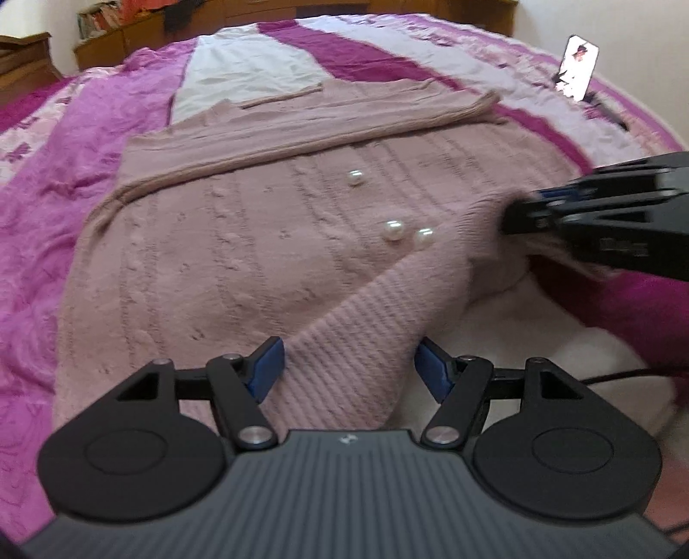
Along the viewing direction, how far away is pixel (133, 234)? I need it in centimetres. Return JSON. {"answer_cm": 20.3}
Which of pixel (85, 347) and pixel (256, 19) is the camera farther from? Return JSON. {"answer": "pixel (256, 19)"}
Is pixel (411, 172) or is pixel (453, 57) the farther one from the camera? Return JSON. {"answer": "pixel (453, 57)"}
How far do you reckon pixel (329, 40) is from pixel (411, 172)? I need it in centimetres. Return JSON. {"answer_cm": 74.8}
